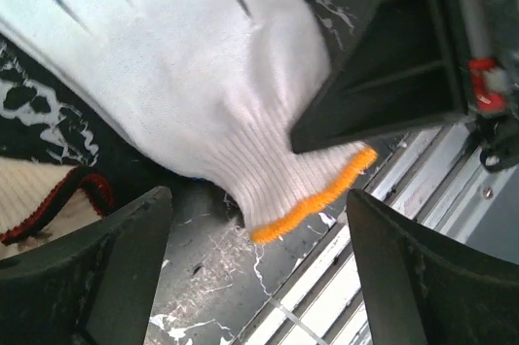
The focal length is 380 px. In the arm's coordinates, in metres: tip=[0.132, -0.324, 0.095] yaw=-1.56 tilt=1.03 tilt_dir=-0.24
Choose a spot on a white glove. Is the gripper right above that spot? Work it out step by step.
White glove: pixel (202, 68)
Where the gripper would land: (204, 194)
Error right in the image ≈ -0.009 m
Error up in the image ≈ 0.069 m
Image right, in the arm's axes = (cos(yaw), sin(yaw)) = (cos(-1.56), sin(-1.56)) = (0.011, -1.000)
Image up, in the arm's axes = (-sin(yaw), cos(yaw)) = (1.000, 0.011)
Move = error right * image right + error up * image up = -0.009 * (0.011, -1.000) + 0.069 * (1.000, 0.011) = (0.069, 0.010) m
Goal = tip + move = (0.132, -0.324) + (0.069, 0.010) = (0.201, -0.314) m
Length of the move = sqrt(0.069^2 + 0.010^2) = 0.070 m
Lined up (within 0.02 m)? 0.070 >= 0.02, so no
